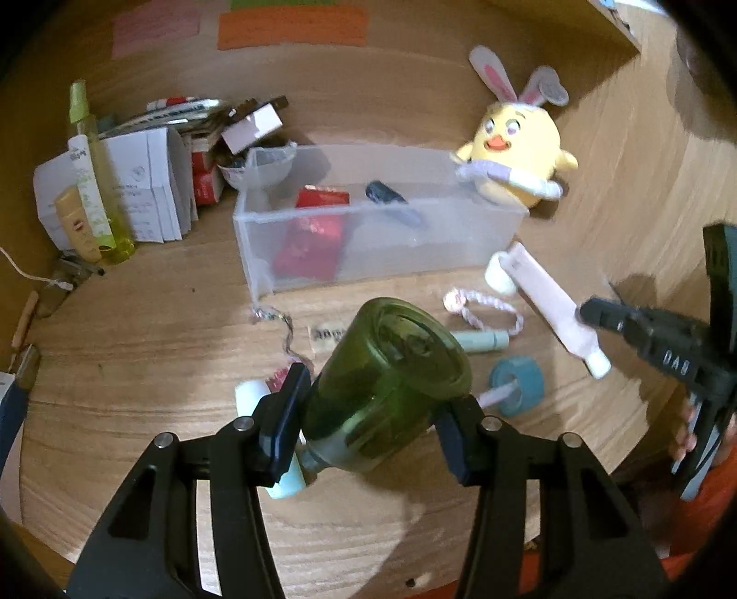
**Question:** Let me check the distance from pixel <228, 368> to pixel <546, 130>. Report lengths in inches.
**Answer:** Roughly 18.8 inches

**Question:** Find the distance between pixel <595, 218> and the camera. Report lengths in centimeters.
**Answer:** Roughly 31.8 centimeters

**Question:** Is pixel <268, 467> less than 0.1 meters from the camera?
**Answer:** Yes

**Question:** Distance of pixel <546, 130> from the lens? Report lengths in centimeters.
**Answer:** Roughly 29.8 centimeters

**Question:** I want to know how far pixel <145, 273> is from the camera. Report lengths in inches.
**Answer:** Roughly 8.9 inches

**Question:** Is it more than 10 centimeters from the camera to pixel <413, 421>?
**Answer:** No

